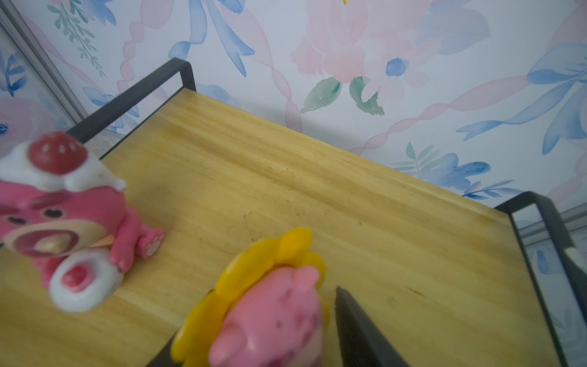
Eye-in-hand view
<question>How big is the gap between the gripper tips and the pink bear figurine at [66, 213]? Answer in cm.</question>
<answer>8.5 cm</answer>
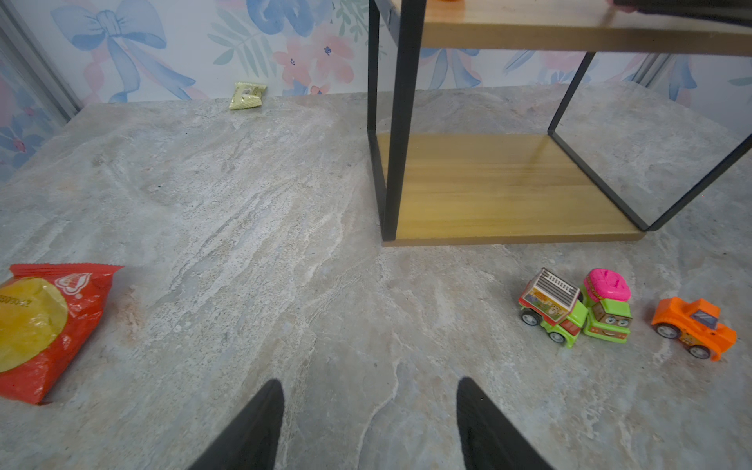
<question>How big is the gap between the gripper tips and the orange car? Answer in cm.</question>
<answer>27.7 cm</answer>
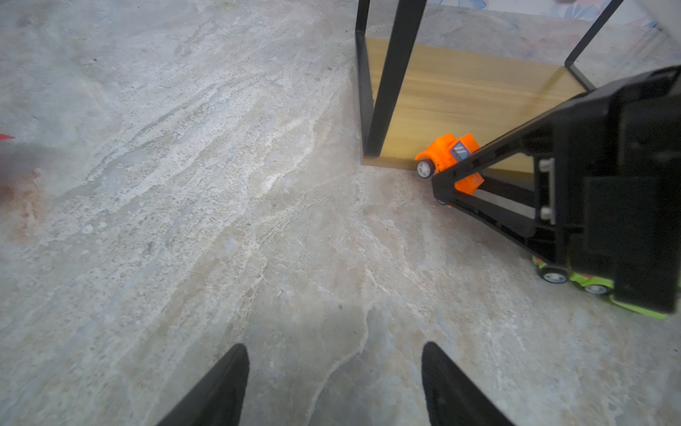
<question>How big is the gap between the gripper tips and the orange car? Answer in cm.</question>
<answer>13.8 cm</answer>
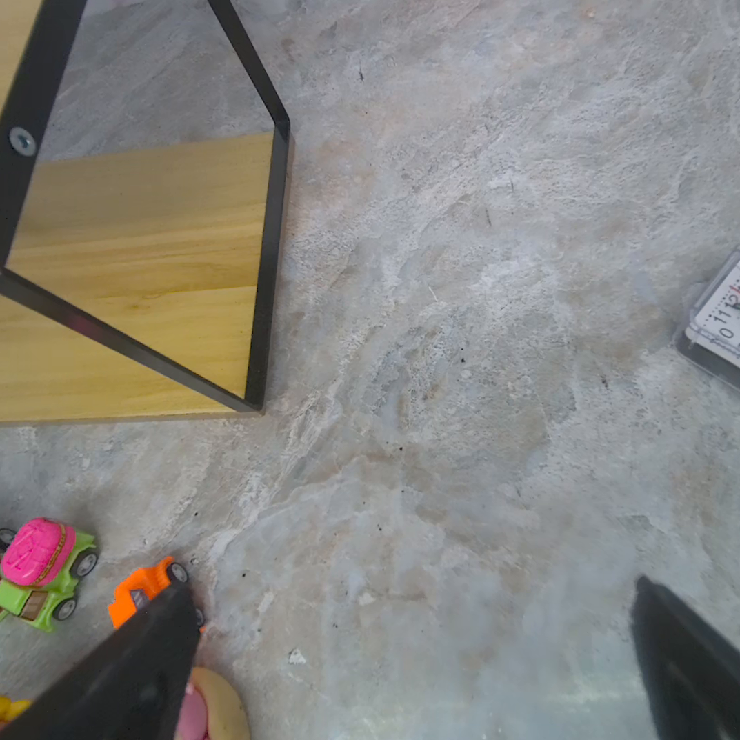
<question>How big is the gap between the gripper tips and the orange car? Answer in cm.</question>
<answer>20.3 cm</answer>
